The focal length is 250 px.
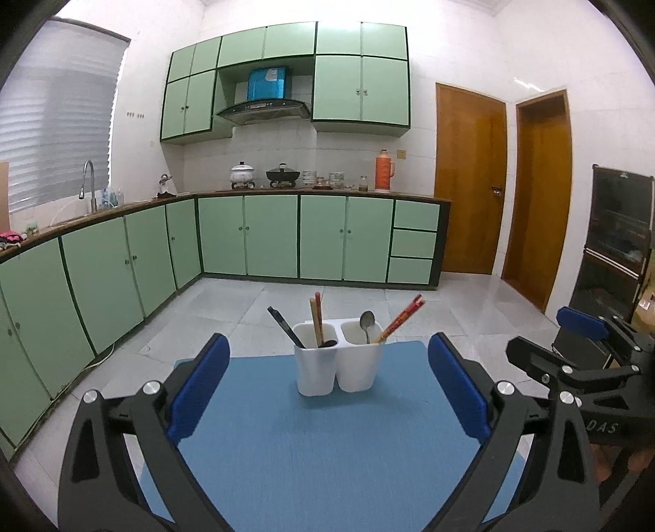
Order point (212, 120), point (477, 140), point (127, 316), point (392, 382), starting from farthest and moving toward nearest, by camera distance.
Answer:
point (477, 140) > point (212, 120) > point (127, 316) > point (392, 382)

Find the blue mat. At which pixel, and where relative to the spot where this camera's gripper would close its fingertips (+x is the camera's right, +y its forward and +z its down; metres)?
[328,442], offset (-0.002, 0.190, 0.233)

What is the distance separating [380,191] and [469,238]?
50.93 inches

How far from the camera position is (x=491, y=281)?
2.332 m

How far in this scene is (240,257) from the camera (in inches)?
82.76

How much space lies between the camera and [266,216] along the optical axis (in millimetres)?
1961

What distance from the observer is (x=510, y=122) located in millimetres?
1893

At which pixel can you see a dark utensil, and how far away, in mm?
(283, 326), 322 mm

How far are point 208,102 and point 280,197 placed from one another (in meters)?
1.187

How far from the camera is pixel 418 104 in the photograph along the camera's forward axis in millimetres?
2005

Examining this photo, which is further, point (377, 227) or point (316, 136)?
point (316, 136)

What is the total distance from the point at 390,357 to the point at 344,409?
0.601 feet

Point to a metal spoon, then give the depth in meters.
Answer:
[367, 323], 0.439 meters

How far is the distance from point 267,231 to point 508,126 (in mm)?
2819

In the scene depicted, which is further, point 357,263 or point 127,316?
point 357,263

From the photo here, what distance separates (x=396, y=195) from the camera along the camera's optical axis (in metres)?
1.827

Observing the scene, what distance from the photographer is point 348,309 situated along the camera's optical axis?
174.9 cm

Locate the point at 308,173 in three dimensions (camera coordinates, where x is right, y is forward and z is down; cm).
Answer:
(-16.5, 193.7, -77.1)

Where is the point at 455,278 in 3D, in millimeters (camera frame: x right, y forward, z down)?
(1302, 2380, 108)

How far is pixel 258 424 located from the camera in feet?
1.122
